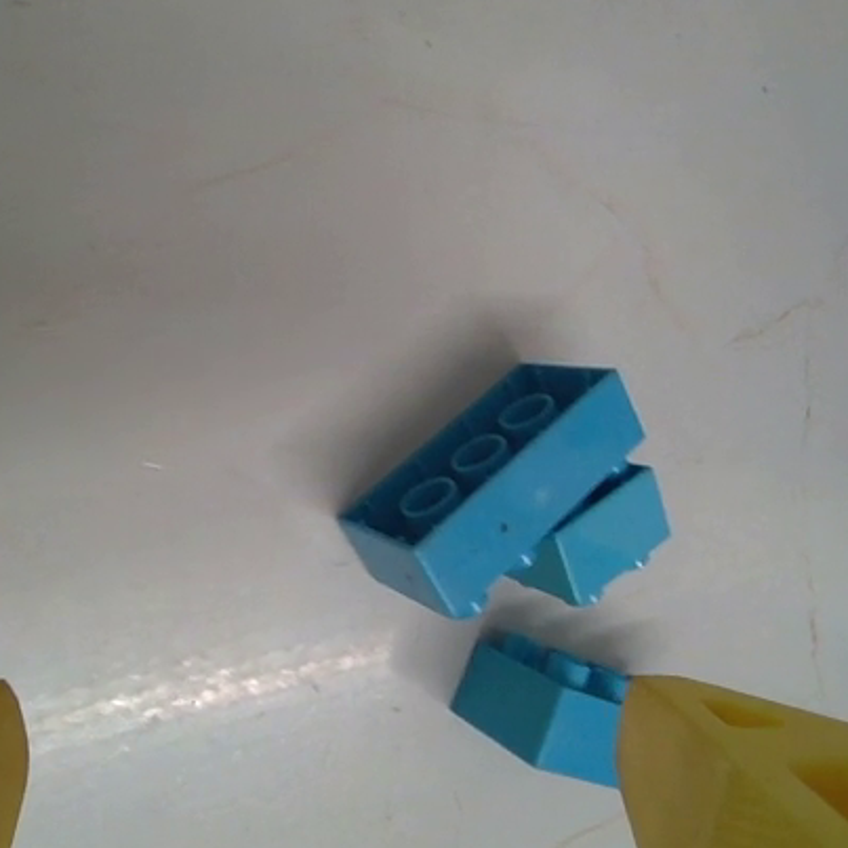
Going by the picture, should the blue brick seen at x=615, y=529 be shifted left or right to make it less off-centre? left
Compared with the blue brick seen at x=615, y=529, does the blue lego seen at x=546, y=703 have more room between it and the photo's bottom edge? no
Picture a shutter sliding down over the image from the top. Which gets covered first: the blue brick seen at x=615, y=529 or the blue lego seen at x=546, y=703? the blue brick
